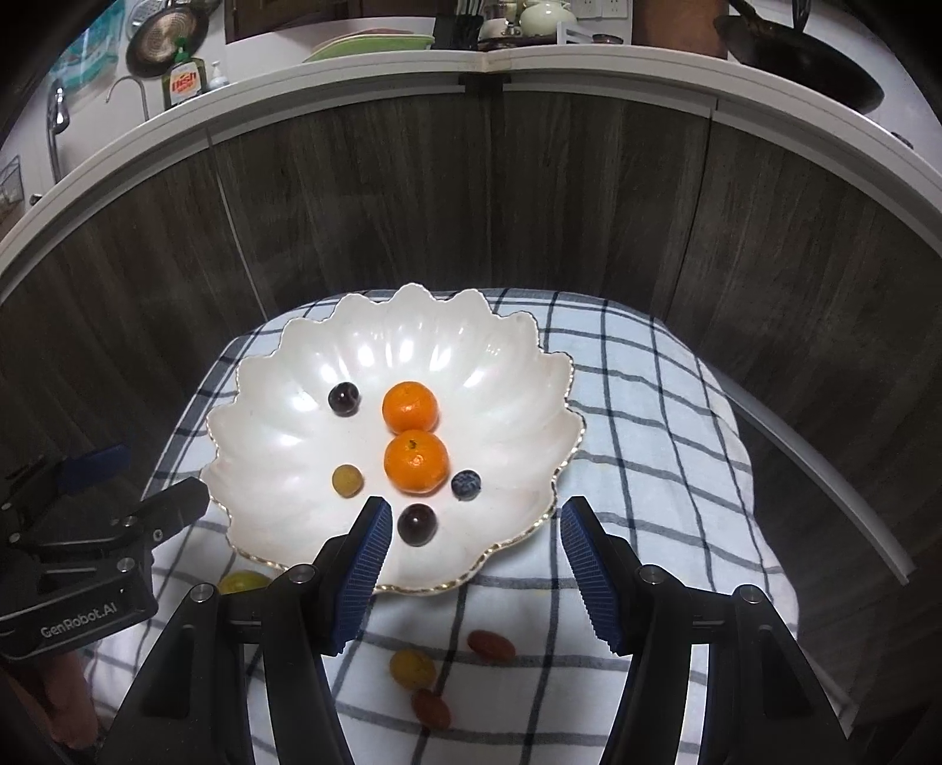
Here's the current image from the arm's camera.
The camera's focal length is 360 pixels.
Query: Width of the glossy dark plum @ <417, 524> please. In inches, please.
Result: 1.0
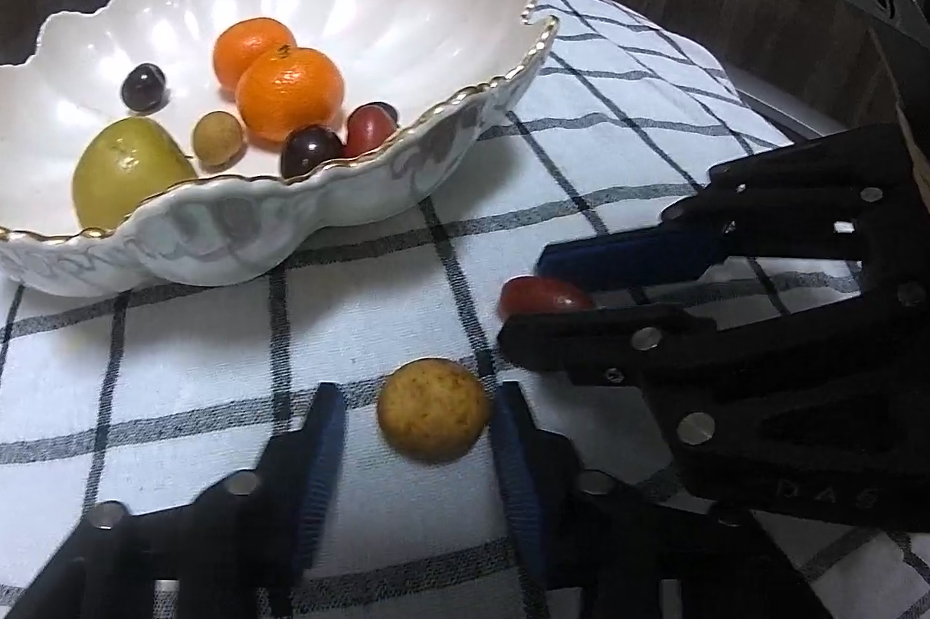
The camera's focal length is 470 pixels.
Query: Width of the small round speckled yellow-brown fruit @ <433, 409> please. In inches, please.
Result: 1.0
